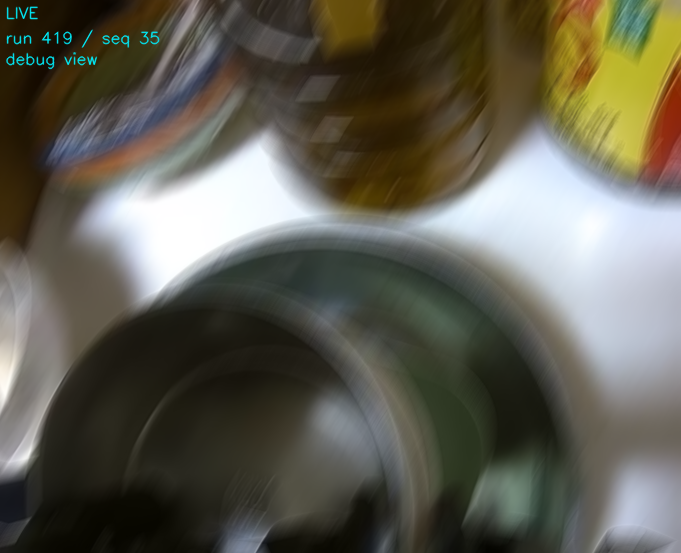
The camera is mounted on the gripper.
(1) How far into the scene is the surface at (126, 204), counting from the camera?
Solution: 328 mm
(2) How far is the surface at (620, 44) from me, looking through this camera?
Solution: 180 mm
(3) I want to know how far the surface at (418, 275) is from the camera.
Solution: 224 mm
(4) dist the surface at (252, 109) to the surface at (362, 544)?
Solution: 285 mm
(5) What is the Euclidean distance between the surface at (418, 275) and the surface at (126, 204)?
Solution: 198 mm
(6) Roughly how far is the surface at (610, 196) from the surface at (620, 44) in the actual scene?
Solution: 94 mm
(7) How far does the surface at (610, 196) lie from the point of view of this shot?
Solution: 255 mm
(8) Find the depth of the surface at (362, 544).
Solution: 96 mm
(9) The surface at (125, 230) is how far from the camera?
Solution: 319 mm
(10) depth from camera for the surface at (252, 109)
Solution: 330 mm
